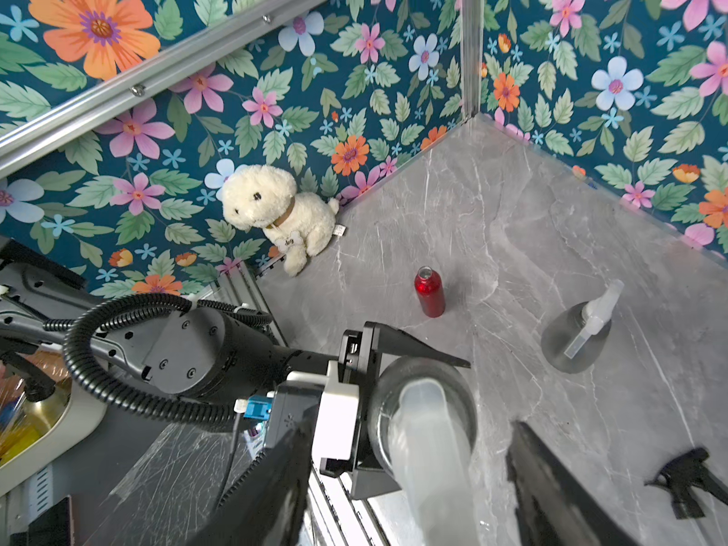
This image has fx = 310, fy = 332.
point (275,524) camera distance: 0.08 metres
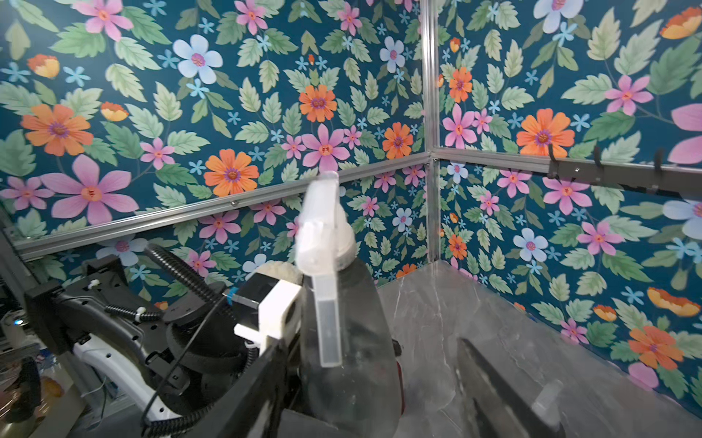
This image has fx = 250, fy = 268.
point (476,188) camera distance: 0.75 metres
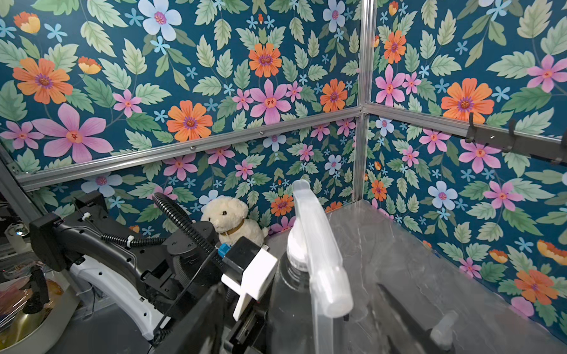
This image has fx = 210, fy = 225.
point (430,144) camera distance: 0.64 metres
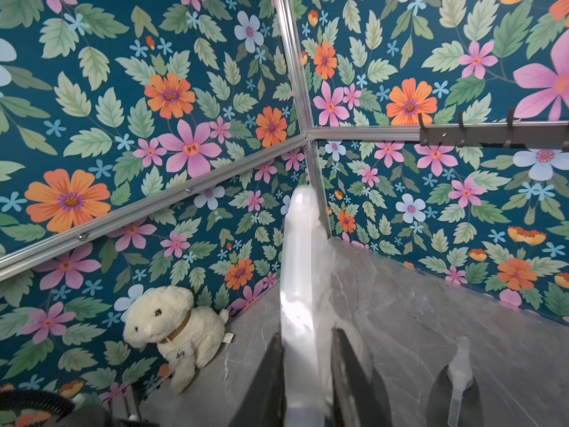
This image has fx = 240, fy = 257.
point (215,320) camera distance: 0.66 metres
